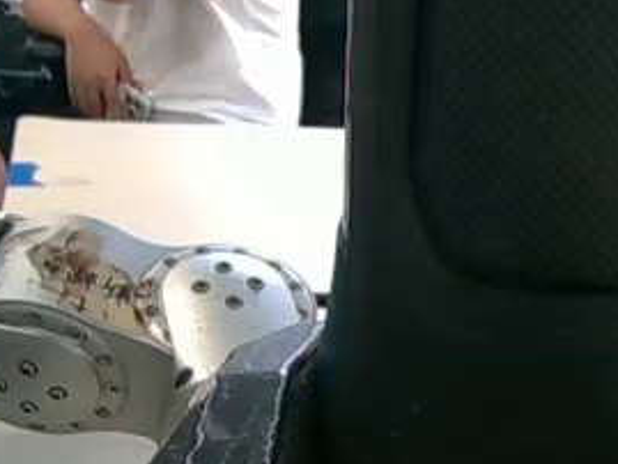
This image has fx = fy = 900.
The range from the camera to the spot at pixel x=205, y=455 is 7 centimeters.
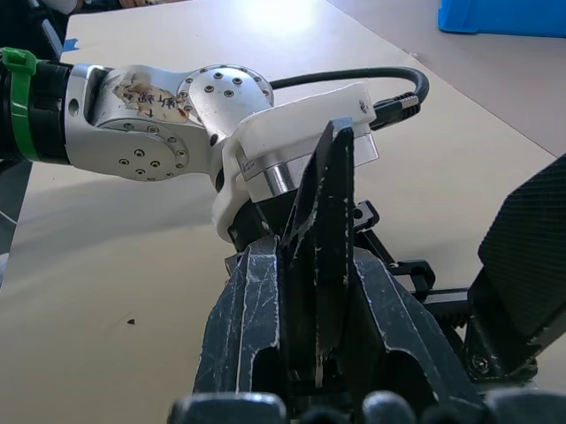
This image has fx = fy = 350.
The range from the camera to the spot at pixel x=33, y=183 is 28 centimeters.
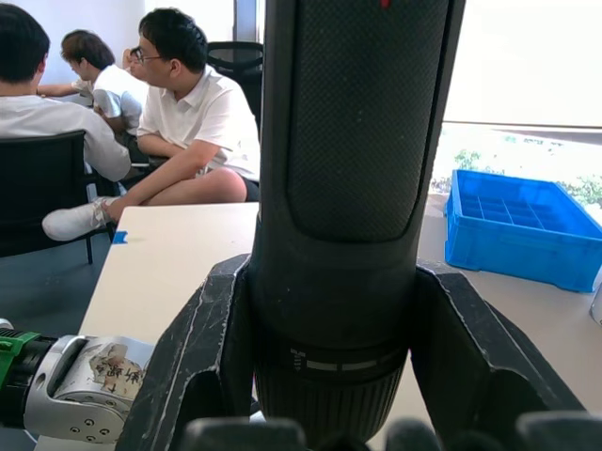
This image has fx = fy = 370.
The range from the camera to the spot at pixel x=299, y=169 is 6 centimeters.
